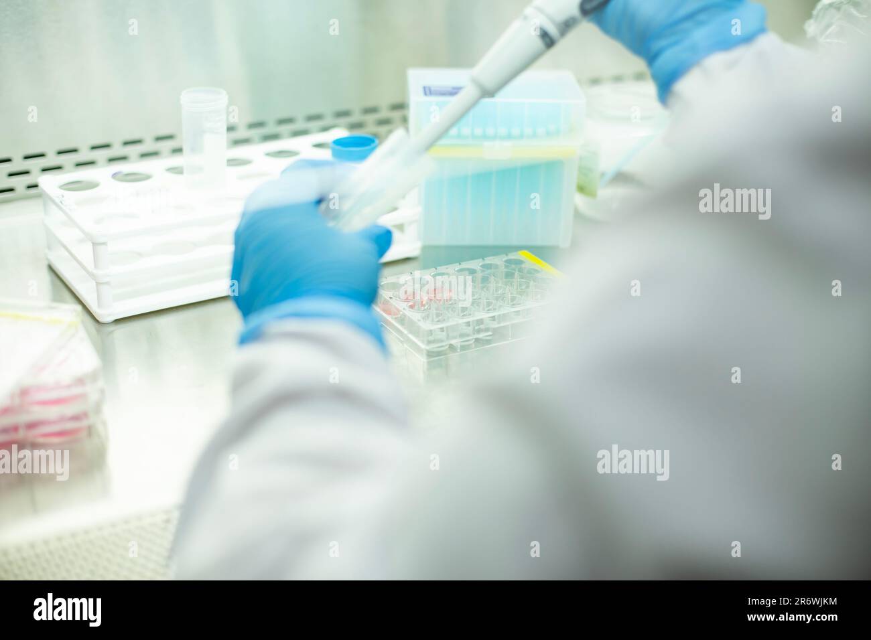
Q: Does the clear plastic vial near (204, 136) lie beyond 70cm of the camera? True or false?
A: true
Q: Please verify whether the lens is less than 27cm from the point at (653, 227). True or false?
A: false
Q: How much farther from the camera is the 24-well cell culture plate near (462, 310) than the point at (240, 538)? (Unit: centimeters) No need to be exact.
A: 35cm
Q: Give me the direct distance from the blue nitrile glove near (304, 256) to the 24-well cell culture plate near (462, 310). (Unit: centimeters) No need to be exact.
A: 22cm
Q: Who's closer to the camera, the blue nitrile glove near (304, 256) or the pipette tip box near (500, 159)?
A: the blue nitrile glove
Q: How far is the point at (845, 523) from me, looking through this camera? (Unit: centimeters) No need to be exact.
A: 57cm
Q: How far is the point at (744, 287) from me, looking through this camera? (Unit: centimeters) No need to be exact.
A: 56cm
